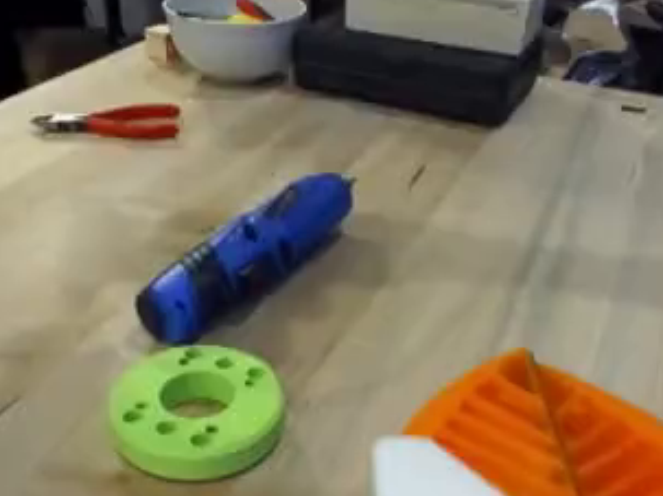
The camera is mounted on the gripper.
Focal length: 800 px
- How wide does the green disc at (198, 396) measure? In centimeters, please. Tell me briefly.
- Close to 8.7 cm.
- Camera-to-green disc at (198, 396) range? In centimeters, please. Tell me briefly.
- About 42.8 cm from the camera.
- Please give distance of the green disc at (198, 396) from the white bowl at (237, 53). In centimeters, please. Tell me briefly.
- Roughly 51.0 cm in a straight line.
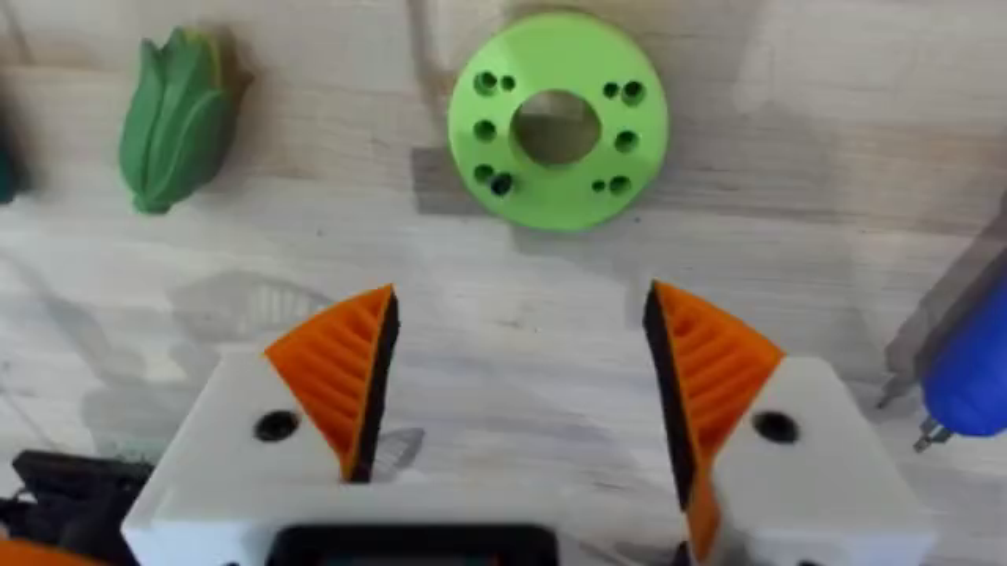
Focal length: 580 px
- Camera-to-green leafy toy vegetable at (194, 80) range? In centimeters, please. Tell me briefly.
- About 23.7 cm from the camera.
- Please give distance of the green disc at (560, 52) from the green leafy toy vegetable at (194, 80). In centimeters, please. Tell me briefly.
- Roughly 15.1 cm in a straight line.
